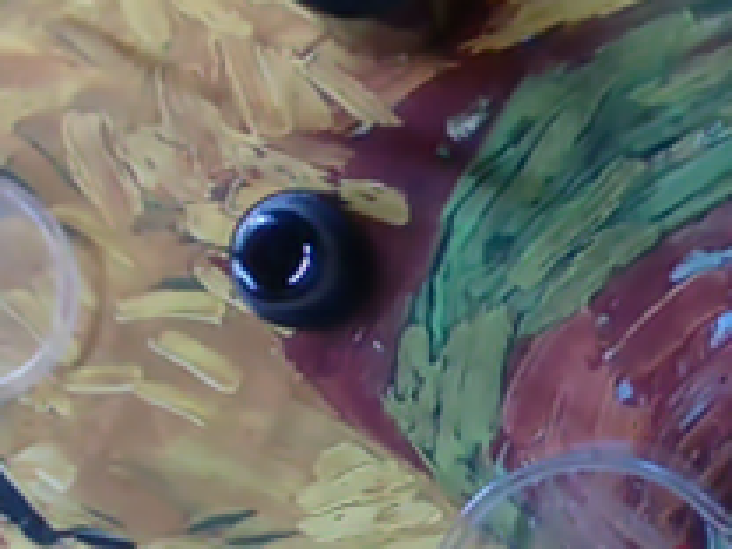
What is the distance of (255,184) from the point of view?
0.526 meters

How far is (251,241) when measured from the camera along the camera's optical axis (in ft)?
1.646

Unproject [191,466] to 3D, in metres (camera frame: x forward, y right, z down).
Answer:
(0.528, -0.056, 0.063)

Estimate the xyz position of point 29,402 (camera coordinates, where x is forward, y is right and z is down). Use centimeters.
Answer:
(54.0, -10.9, 4.3)

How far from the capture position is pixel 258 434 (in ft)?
1.718

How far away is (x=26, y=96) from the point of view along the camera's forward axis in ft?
1.781

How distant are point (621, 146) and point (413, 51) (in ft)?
0.240

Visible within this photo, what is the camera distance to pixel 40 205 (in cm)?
54.1

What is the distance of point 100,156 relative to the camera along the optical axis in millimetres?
537

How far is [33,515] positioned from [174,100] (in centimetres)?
14.4

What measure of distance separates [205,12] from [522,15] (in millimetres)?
102

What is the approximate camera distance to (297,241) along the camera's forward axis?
50.3cm

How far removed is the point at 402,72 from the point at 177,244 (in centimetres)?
9.2

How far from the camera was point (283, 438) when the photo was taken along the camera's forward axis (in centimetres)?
52.2

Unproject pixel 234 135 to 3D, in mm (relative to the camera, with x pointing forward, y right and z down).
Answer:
(528, -42, -44)

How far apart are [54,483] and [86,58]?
139mm

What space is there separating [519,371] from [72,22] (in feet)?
0.602

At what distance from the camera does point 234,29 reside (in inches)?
20.84
